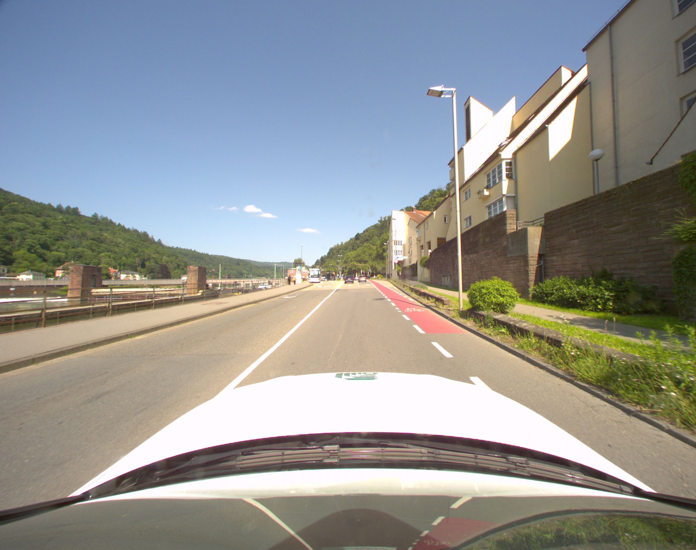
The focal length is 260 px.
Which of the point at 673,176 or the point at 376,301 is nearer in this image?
the point at 673,176

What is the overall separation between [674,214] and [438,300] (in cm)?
716

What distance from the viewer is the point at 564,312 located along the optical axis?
7593 mm

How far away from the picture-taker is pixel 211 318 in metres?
10.4

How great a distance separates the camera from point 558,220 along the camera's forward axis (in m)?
10.6

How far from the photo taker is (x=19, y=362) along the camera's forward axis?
4734 mm

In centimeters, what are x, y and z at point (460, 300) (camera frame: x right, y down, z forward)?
(462, 116, 1118)

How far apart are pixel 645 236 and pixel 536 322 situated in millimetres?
4562

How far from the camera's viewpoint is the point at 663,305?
706 centimetres

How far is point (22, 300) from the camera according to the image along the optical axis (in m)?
6.89

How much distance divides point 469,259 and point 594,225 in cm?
851

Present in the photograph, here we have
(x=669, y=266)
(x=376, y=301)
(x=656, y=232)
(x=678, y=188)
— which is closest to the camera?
(x=669, y=266)

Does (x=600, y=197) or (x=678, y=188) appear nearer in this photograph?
(x=678, y=188)

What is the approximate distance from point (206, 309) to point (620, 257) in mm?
15633

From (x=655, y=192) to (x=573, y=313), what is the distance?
3907 millimetres

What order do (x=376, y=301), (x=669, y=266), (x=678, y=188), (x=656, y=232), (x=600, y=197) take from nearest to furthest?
1. (x=669, y=266)
2. (x=678, y=188)
3. (x=656, y=232)
4. (x=600, y=197)
5. (x=376, y=301)

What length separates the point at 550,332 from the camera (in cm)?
467

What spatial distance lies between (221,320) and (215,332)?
8.52 feet

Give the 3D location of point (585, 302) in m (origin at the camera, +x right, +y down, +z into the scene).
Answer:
(6.90, 0.84, 7.71)

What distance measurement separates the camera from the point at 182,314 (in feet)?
33.7

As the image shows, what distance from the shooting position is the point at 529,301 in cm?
1001

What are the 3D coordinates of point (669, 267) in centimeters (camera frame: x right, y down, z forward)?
(765, -13, 629)
